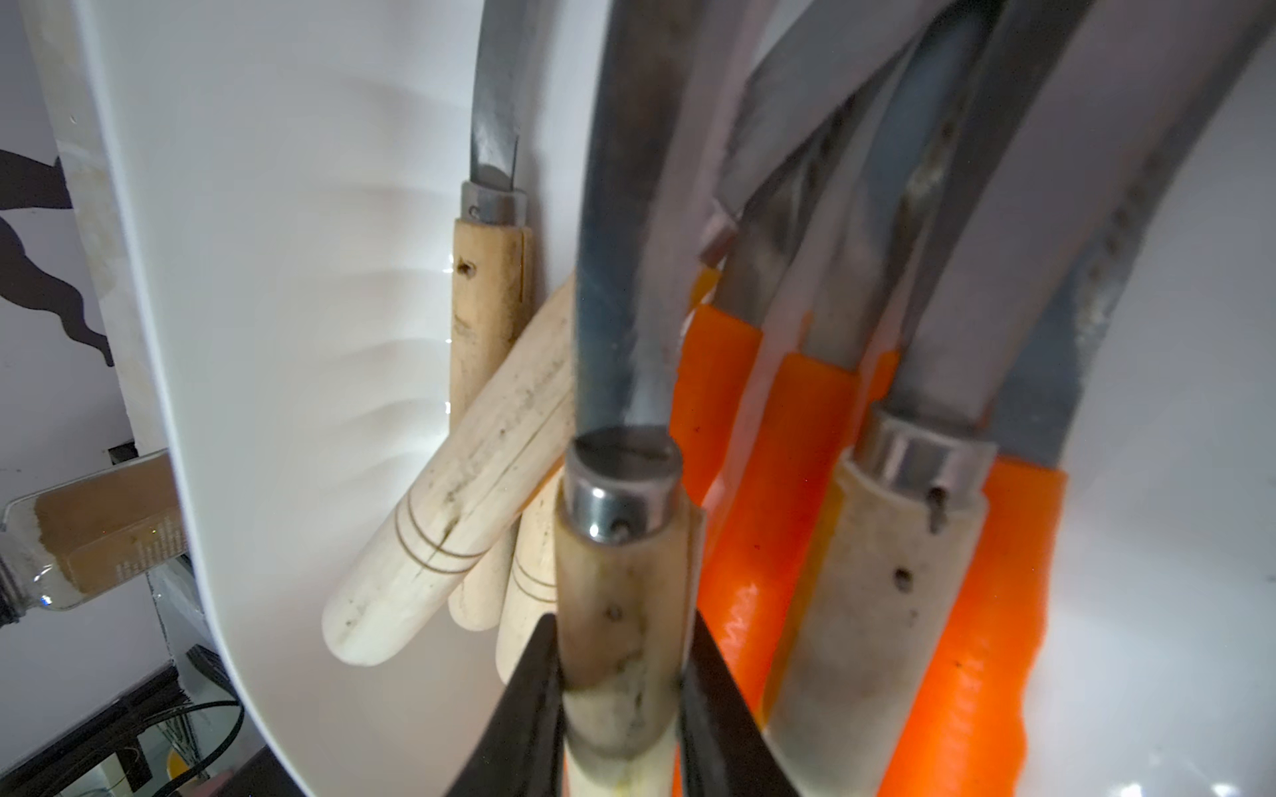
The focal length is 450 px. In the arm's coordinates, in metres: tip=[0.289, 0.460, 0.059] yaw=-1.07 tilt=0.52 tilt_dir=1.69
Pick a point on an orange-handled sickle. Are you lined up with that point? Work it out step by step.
Orange-handled sickle: pixel (963, 742)
Where the gripper would land: (686, 543)
Offset right in the image: about 0.066 m
Offset up in the image: about -0.018 m
Image right, in the arm's axes = (cos(yaw), sin(yaw)) = (cos(-1.07), sin(-1.07)) = (0.480, -0.877)
Image up, in the arm's axes = (-sin(yaw), cos(yaw)) = (0.877, 0.480)
Move = offset right * image right + offset up * image up = 0.066 * (0.480, -0.877) + (-0.018) * (0.877, 0.480) = (0.016, -0.067) m
Goal = tip + move = (0.289, 0.460) + (0.016, -0.067) = (0.305, 0.393) m
Distance to move = sqrt(0.016^2 + (-0.067)^2) = 0.069 m
Lined up (within 0.02 m)? 0.069 >= 0.02, so no
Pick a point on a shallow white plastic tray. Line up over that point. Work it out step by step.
Shallow white plastic tray: pixel (286, 114)
Where the gripper would land: (686, 543)
Offset right in the image: about -0.076 m
Offset up in the image: about 0.100 m
Image right, in the arm's axes = (cos(yaw), sin(yaw)) = (cos(-1.07), sin(-1.07)) = (0.480, -0.877)
Image up, in the arm's axes = (-sin(yaw), cos(yaw)) = (0.877, 0.480)
Move = offset right * image right + offset up * image up = -0.076 * (0.480, -0.877) + 0.100 * (0.877, 0.480) = (0.051, 0.115) m
Goal = tip + move = (0.289, 0.460) + (0.051, 0.115) = (0.340, 0.575) m
Distance to move = sqrt(0.051^2 + 0.115^2) = 0.126 m
Lined up before the move (within 0.02 m)? 0.126 >= 0.02, so no
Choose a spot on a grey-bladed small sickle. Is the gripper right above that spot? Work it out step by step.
Grey-bladed small sickle: pixel (498, 147)
Where the gripper would land: (686, 543)
Offset right in the image: about -0.049 m
Offset up in the image: about 0.098 m
Image right, in the arm's axes = (cos(yaw), sin(yaw)) = (cos(-1.07), sin(-1.07)) = (0.480, -0.877)
Image up, in the arm's axes = (-sin(yaw), cos(yaw)) = (0.877, 0.480)
Move = offset right * image right + offset up * image up = -0.049 * (0.480, -0.877) + 0.098 * (0.877, 0.480) = (0.062, 0.090) m
Goal = tip + move = (0.289, 0.460) + (0.062, 0.090) = (0.351, 0.550) m
Distance to move = sqrt(0.062^2 + 0.090^2) = 0.109 m
Lined up (within 0.02 m)? 0.109 >= 0.02, so no
